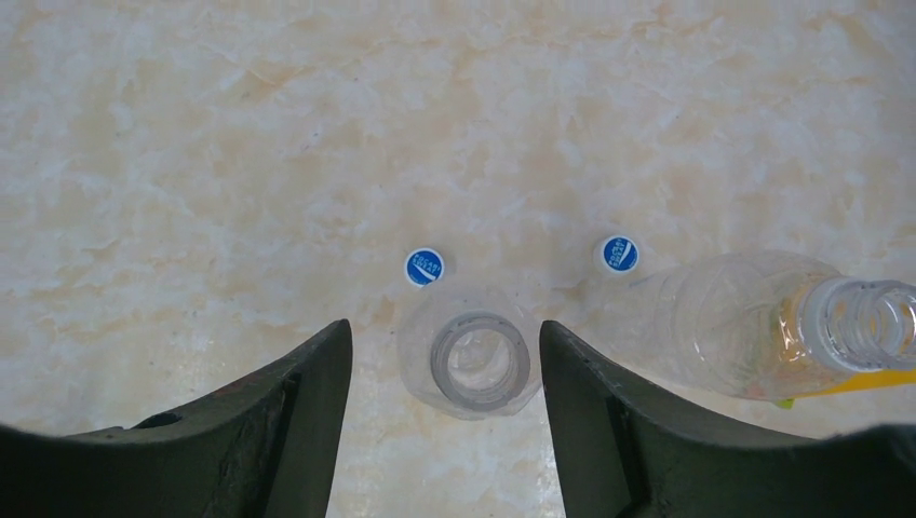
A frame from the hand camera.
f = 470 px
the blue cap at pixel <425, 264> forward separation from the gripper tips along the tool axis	13.4 centimetres
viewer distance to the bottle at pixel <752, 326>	17.8 centimetres
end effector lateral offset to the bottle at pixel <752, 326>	Right 11.7 centimetres
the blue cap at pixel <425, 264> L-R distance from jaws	Left 1.9 centimetres
